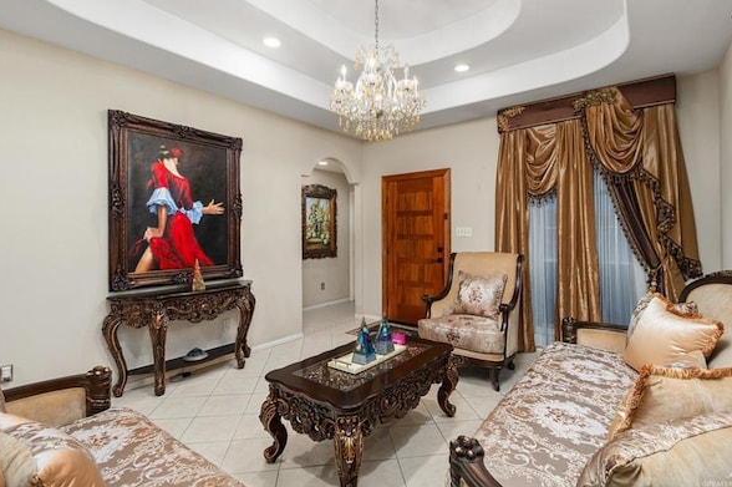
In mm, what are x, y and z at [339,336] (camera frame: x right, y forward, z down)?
(-335, 4601, 1173)

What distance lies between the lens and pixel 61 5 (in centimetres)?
228

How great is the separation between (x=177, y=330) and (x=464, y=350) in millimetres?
2672

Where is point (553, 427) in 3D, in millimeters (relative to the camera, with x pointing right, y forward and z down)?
(804, 1549, 788)

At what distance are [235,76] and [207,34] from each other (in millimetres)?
369

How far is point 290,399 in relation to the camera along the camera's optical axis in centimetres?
192

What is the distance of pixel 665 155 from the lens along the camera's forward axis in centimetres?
313

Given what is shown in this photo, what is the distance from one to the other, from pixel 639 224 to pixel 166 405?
4.33m

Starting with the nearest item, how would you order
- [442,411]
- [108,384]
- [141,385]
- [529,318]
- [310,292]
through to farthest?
[108,384] → [442,411] → [141,385] → [529,318] → [310,292]

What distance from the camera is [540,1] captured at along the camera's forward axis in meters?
2.52

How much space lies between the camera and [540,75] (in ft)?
11.1

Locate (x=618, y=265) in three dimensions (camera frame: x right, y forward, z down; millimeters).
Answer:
(2471, 3487, 216)

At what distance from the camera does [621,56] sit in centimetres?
279

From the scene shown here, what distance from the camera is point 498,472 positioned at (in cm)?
128

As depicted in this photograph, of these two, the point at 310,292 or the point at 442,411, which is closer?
the point at 442,411

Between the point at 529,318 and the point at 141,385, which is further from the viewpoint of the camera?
the point at 529,318

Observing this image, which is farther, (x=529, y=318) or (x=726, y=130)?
(x=529, y=318)

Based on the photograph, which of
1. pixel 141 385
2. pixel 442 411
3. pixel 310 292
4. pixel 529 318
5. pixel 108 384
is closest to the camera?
pixel 108 384

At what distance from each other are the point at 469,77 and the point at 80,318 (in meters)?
4.19

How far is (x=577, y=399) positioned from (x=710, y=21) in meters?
2.56

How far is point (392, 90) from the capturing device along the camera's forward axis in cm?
265

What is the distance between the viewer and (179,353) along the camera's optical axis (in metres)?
3.52

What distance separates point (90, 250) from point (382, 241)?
11.0 ft
